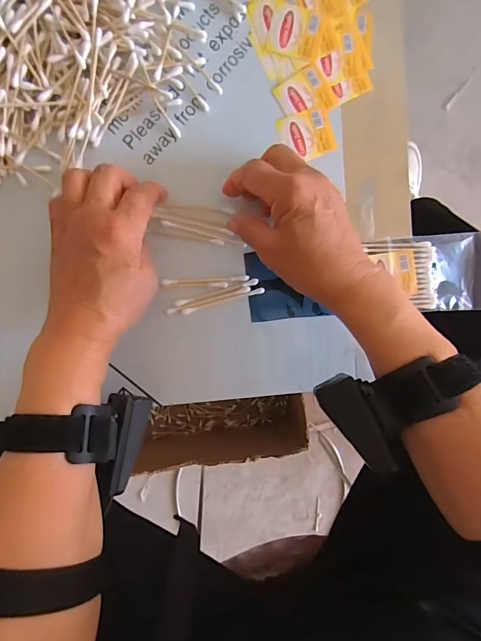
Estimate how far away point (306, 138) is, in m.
0.332
